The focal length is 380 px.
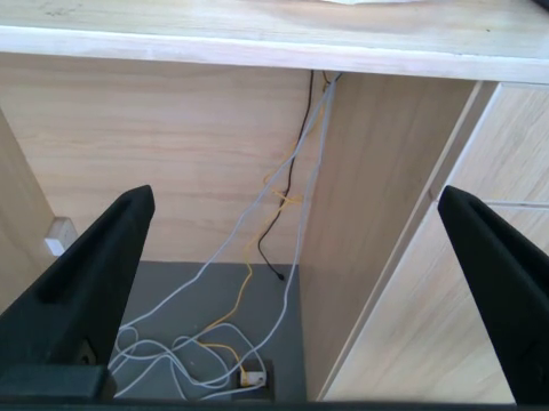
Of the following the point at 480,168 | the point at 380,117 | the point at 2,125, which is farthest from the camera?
the point at 2,125

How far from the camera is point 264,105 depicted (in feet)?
2.854

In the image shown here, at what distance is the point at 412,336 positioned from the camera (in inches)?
23.68

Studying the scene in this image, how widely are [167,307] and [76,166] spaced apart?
49.6 centimetres

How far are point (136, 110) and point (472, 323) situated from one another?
791 mm

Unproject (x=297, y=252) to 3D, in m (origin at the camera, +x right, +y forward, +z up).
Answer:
(0.078, 1.240, -0.155)

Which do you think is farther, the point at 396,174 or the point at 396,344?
the point at 396,344

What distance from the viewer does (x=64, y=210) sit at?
3.637 ft

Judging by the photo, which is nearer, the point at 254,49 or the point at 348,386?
the point at 254,49

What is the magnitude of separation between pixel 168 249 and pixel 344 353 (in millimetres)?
740

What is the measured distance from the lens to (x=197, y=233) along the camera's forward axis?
1185mm

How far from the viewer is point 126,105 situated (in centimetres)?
87.0

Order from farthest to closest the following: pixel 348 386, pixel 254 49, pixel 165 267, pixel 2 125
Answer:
pixel 165 267, pixel 2 125, pixel 348 386, pixel 254 49

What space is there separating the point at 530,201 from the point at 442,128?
0.382ft

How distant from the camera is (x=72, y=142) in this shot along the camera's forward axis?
3.078 feet

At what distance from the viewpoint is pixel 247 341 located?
1.122 meters

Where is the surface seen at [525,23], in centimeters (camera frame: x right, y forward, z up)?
(21.5, 33.0, 15.6)

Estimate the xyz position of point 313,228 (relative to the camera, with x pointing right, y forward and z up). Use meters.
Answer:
(0.107, 1.028, -0.064)

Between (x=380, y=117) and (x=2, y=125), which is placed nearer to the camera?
(x=380, y=117)

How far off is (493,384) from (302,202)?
60.7 centimetres

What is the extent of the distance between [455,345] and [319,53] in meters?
0.569

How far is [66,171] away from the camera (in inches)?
39.54

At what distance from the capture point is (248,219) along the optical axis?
1141 mm
